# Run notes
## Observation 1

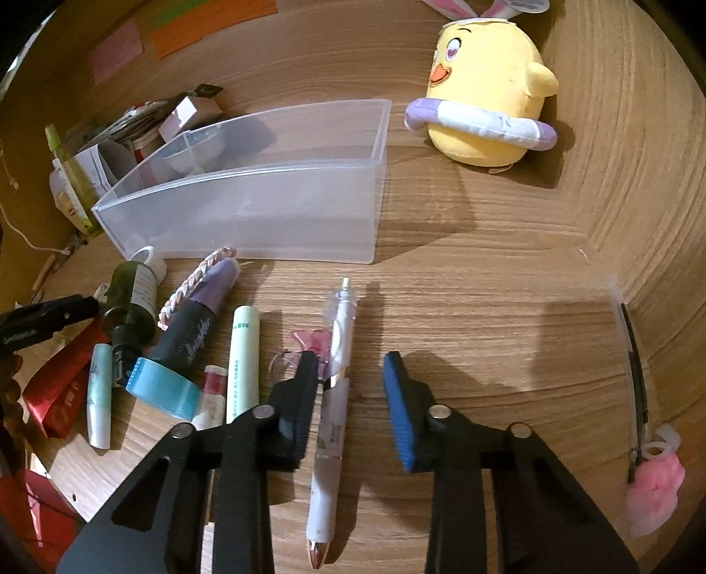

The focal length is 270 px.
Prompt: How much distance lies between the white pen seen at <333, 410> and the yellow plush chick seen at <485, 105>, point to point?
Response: 24.9cm.

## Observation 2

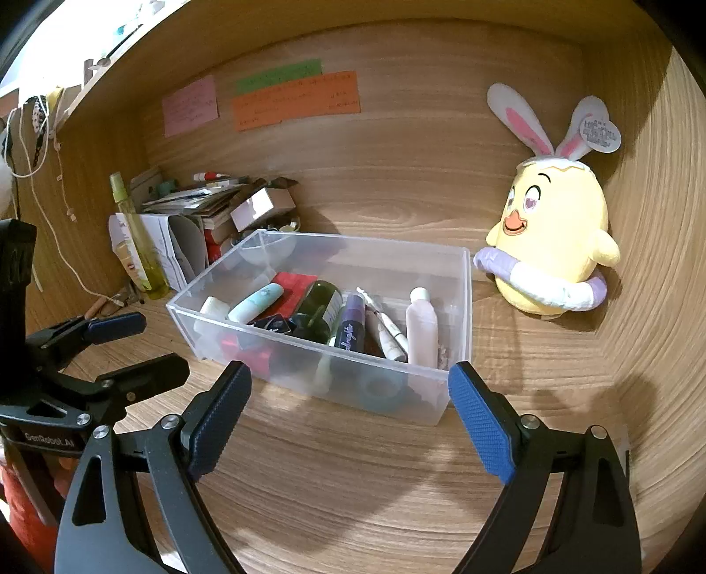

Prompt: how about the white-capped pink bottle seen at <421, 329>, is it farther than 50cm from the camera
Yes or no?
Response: No.

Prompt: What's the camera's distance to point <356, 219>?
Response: 40.7cm.

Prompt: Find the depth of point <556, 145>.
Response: 23.0cm.

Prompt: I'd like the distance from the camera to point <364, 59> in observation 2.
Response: 26.0cm.

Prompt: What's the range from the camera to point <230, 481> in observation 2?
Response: 15.8cm.

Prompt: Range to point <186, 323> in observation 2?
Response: 22.5cm.

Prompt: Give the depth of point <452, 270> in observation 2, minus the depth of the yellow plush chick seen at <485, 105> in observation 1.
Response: 10.7cm.

